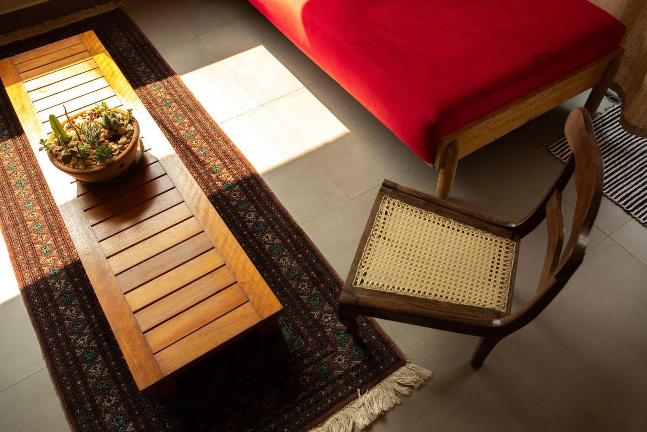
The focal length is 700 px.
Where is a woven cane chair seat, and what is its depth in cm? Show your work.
Pixel: (435, 258)
Edges: (367, 241), (510, 276)
Size in the image = √((510 - 367)² + (276 - 241)²) = 147 px
True size ≈ 36.6 cm
Depth = focal length × true size / size in the image = 700 × 36.6 / 147 = 174.3 cm
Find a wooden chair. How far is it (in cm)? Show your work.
Pixel: (467, 253)
Edges: (339, 308), (601, 195)
Size in the image = √((601 - 339)² + (308 - 195)²) = 285 px
True size ≈ 69.3 cm
Depth = focal length × true size / size in the image = 700 × 69.3 / 285 = 170.2 cm
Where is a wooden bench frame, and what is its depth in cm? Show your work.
Pixel: (523, 114)
Edges: (432, 167), (622, 52)
Size in the image = √((622 - 432)² + (167 - 52)²) = 222 px
True size ≈ 68.9 cm
Depth = focal length × true size / size in the image = 700 × 68.9 / 222 = 217.3 cm
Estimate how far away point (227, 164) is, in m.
2.432
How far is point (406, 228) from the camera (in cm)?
177.3
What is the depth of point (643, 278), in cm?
205.2
